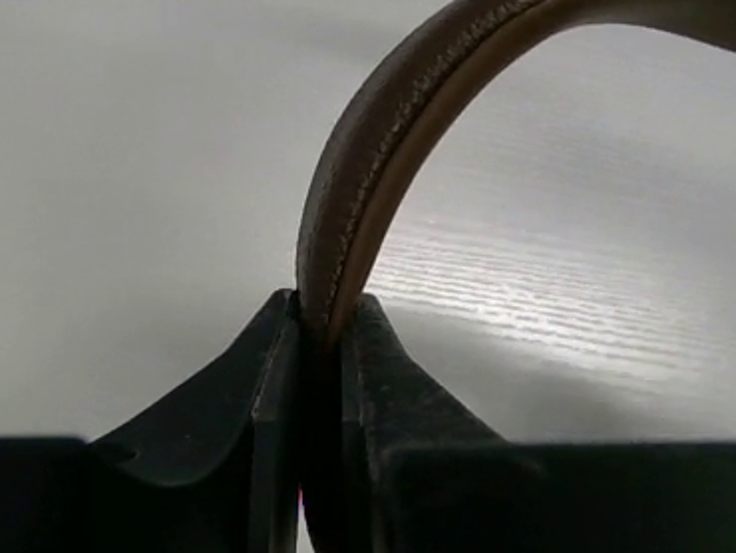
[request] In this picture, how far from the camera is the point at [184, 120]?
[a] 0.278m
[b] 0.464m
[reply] [a]
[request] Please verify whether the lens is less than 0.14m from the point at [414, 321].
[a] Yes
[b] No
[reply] [b]
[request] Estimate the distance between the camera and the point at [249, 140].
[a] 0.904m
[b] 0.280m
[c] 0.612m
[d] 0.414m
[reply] [b]
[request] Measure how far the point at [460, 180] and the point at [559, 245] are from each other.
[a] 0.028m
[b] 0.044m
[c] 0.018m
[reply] [b]
